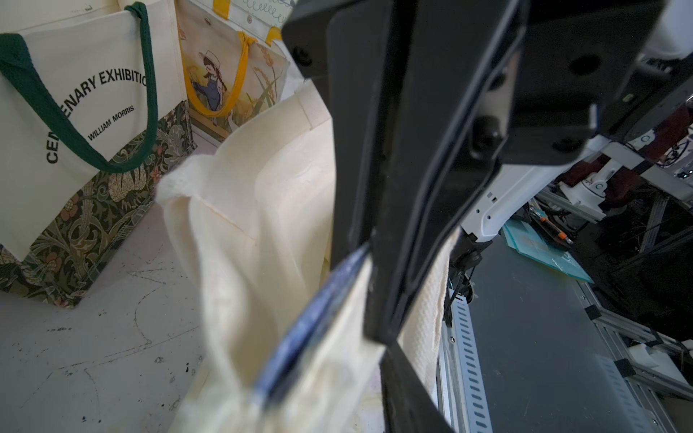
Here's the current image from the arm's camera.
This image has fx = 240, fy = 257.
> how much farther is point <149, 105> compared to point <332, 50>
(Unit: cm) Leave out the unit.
26.7
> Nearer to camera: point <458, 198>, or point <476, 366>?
point <458, 198>
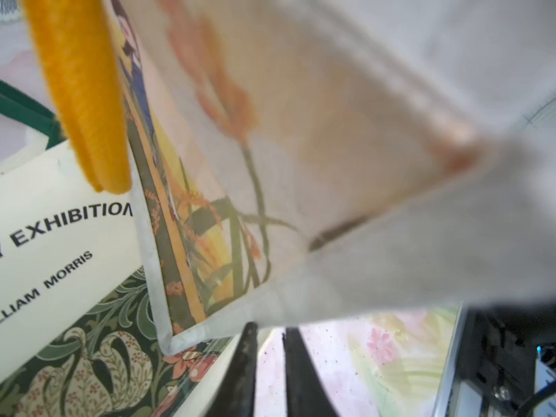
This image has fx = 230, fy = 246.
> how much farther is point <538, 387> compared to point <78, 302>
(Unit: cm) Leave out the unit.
6.6
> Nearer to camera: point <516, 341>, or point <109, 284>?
point <109, 284>
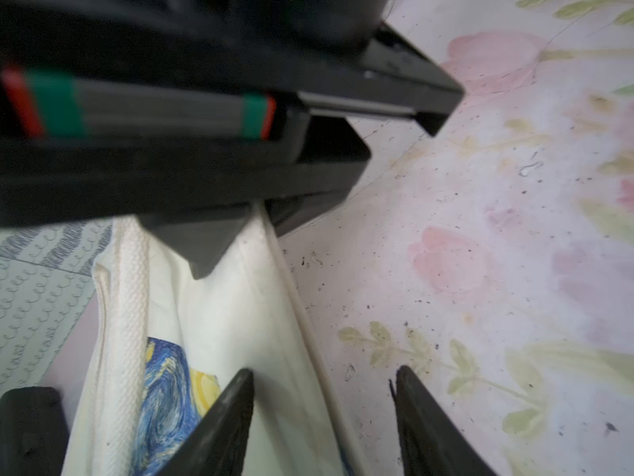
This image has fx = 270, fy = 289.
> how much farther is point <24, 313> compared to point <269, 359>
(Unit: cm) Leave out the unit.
39.4
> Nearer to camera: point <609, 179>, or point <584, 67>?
point <609, 179>
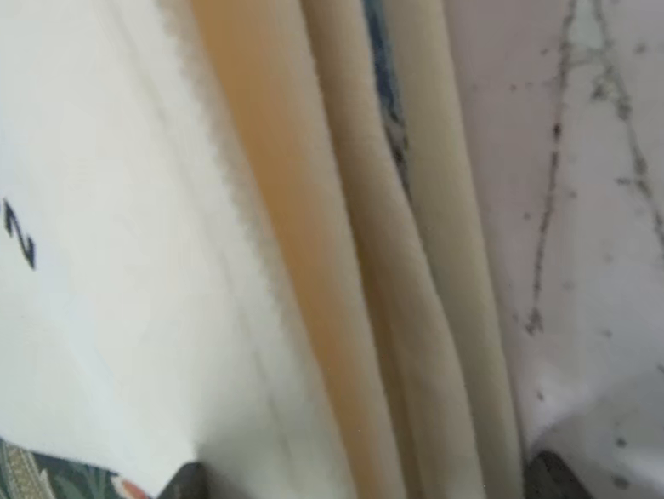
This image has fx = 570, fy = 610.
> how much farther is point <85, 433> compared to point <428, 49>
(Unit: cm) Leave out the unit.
5.8
